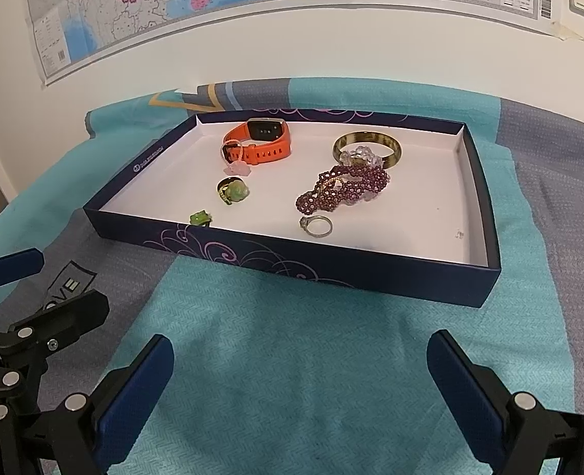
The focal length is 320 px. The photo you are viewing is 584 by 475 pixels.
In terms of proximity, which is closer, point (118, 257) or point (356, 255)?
point (356, 255)

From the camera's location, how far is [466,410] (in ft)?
0.228

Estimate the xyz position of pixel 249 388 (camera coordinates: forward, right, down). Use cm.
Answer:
(13.5, -2.0, 7.1)

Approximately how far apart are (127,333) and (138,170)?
0.567ft

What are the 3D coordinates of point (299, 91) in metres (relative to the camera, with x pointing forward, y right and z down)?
(0.354, 0.009, -0.178)

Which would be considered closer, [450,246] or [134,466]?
[134,466]

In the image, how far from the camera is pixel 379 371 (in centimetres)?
13.2

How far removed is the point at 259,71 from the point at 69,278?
33.2cm

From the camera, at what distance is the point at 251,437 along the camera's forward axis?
0.116 meters

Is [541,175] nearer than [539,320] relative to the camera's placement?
No

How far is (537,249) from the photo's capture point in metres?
0.167

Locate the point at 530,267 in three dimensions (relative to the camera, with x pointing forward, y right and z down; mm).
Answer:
(158, 153, 18)

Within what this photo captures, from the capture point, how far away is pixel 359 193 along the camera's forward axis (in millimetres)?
208

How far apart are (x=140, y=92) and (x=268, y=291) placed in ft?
1.528

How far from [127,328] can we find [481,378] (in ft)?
0.600

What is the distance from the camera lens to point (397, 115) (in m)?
0.269

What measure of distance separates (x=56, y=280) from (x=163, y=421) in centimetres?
16.6

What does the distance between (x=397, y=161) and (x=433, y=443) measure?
0.730ft

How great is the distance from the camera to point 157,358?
94 millimetres

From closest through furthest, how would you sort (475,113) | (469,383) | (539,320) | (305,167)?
(469,383) → (539,320) → (305,167) → (475,113)

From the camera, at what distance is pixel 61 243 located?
244mm

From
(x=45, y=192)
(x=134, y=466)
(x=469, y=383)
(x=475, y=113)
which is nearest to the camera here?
(x=469, y=383)

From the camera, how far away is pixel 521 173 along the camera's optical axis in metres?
0.226
